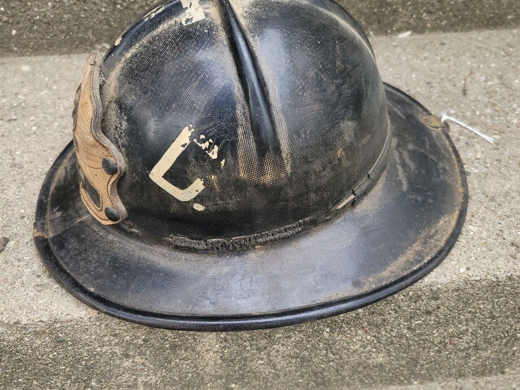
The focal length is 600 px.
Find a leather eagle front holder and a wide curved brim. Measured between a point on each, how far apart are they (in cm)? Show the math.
Leather eagle front holder: at (95, 148), depth ≈ 42.3 cm
Wide curved brim: at (269, 269), depth ≈ 43.8 cm
Difference in the image plane ≈ 14.9 cm
Depth difference = 43.8 − 42.3 = 1.5 cm
Total distance = √(difference in the image plane² + depth difference²) = √(14.9² + 1.5²) = 15.0 cm
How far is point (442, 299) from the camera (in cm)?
51.6
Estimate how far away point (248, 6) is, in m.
0.410
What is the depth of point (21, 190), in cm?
59.4
